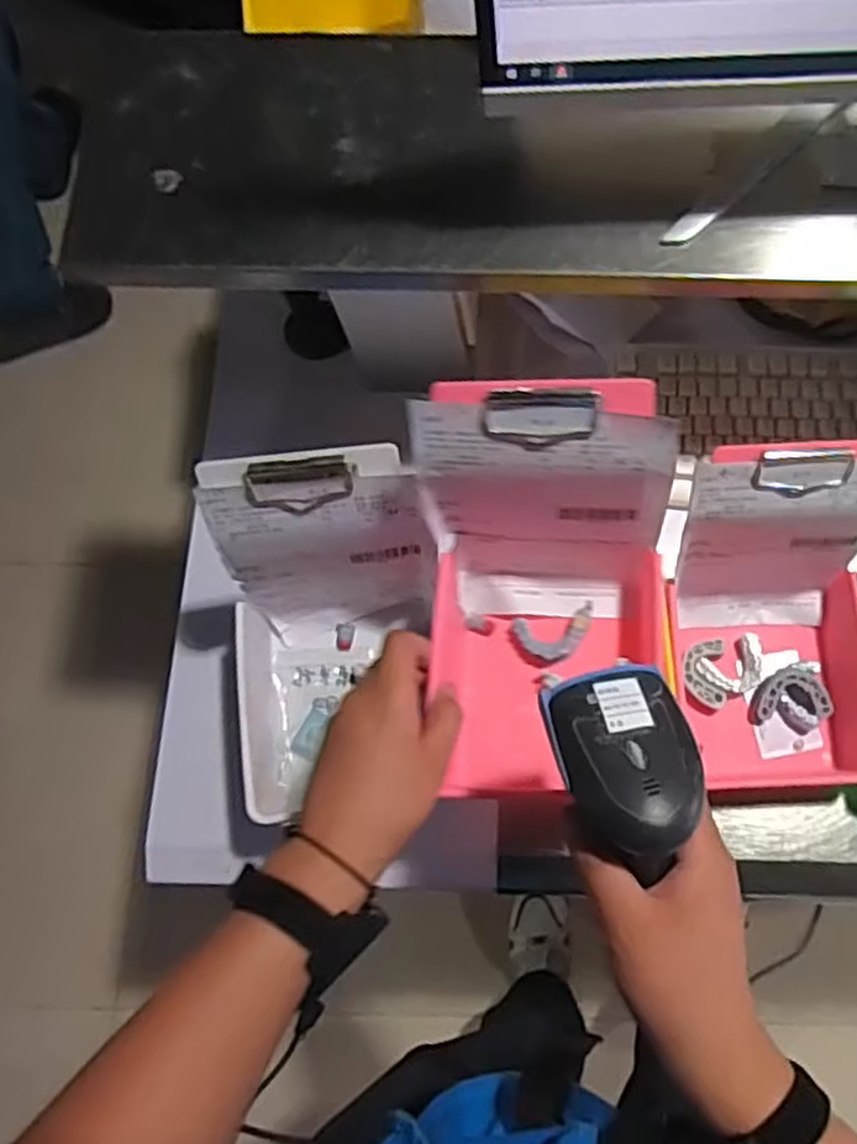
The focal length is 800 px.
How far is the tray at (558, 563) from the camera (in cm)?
51.3
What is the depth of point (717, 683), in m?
0.668
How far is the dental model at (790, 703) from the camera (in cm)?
67.2
